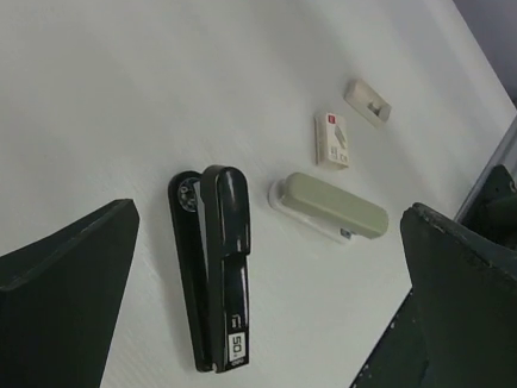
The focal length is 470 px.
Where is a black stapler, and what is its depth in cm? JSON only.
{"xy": [211, 199], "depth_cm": 32.5}
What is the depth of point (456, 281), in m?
0.104
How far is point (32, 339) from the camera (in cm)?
8.6
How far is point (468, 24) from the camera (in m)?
0.775
